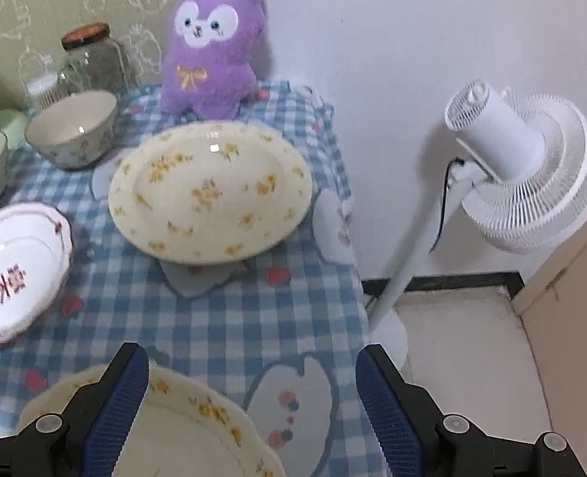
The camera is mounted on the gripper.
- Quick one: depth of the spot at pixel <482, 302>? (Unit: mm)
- Approximately 1186 mm.
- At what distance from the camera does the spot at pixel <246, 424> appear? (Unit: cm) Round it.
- Approximately 21 cm.
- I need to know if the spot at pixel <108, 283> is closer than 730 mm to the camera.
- Yes.
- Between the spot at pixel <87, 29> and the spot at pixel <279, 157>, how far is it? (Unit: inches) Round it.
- Approximately 13 in.
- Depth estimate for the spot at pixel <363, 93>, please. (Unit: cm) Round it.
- Approximately 60 cm.
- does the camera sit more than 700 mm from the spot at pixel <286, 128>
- No.
